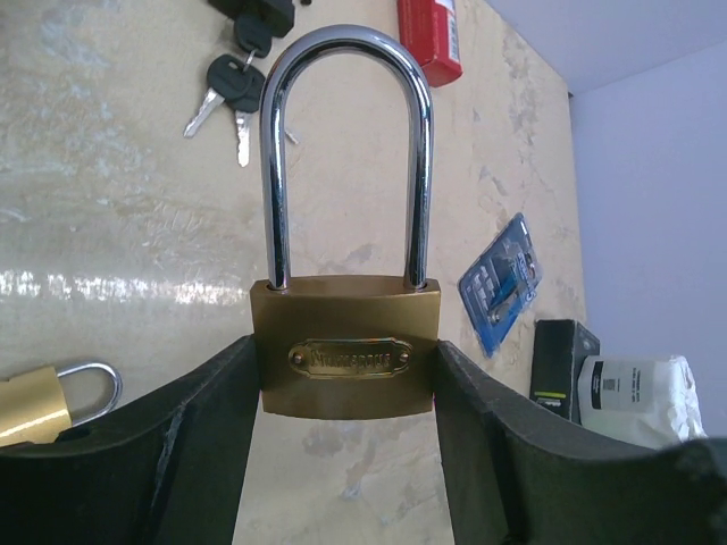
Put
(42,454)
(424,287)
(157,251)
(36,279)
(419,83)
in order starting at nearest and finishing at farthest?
1. (42,454)
2. (419,83)
3. (424,287)
4. (36,279)
5. (157,251)

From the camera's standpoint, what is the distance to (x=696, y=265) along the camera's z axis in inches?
27.45

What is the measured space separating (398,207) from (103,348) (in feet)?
0.883

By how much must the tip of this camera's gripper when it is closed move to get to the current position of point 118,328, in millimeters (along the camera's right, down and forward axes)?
(-127, 4, 87)

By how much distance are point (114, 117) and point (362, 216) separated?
196mm

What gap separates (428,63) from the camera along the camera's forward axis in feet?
1.380

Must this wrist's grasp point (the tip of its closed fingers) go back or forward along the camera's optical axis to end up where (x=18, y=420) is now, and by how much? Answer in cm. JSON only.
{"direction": "forward", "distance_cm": 4.3}

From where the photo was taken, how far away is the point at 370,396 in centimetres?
13.7

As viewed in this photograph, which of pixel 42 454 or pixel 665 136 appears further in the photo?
pixel 665 136

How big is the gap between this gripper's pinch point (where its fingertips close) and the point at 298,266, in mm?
185

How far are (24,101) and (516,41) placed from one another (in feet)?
2.110

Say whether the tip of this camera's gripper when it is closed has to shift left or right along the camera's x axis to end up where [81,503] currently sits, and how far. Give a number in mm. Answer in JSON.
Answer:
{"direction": "left", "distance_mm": 27}

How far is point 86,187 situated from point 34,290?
0.190ft

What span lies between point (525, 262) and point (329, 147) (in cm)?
30.0

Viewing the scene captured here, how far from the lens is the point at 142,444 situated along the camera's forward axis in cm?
6.8

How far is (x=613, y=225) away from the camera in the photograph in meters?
0.786

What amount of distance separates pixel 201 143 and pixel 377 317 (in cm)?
20.8

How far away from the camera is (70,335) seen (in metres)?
0.219

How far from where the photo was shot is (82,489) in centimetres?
5.3

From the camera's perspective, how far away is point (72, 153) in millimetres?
227

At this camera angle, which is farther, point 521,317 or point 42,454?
point 521,317

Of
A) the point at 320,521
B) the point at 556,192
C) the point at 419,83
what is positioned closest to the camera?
the point at 419,83

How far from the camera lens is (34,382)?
197mm

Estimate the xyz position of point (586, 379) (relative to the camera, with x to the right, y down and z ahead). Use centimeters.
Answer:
(27.0, 13.0, 55.1)

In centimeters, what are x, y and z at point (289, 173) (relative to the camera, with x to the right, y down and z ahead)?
(-6.0, -7.6, 32.6)

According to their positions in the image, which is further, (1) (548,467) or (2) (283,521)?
(2) (283,521)

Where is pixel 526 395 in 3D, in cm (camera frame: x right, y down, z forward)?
(20.0, 15.4, 56.6)
